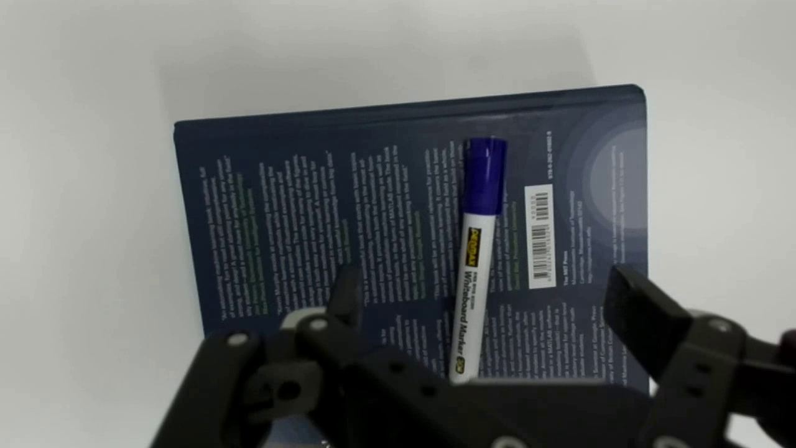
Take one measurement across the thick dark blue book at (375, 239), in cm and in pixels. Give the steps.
Physical size ≈ 23.4 cm
Opposite edges: (191, 242), (646, 237)
Size in the image = sqrt((646 - 191)^2 + (242 - 237)^2) = 455 px
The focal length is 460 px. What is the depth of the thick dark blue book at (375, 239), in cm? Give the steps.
Depth = focal length * physical size / size in the image = 460 * 23.4 / 455 = 23.7 cm
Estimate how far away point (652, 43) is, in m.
0.268
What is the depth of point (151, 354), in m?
0.281
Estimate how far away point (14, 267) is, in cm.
27.4
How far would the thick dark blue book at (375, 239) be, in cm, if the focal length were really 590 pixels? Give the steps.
Depth = focal length * physical size / size in the image = 590 * 23.4 / 455 = 30.3 cm
